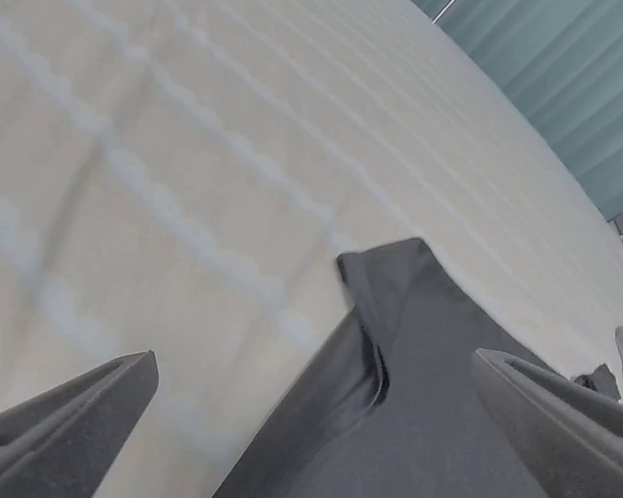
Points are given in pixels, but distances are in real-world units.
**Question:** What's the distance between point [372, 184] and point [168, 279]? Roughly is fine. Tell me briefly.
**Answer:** The distance is about 200 millimetres.

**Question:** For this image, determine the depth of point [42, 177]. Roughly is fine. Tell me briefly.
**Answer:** Its depth is about 150 millimetres.

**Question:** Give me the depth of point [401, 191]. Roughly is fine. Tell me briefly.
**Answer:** Approximately 327 millimetres.

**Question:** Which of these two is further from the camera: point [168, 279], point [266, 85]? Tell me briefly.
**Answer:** The more distant is point [266, 85].

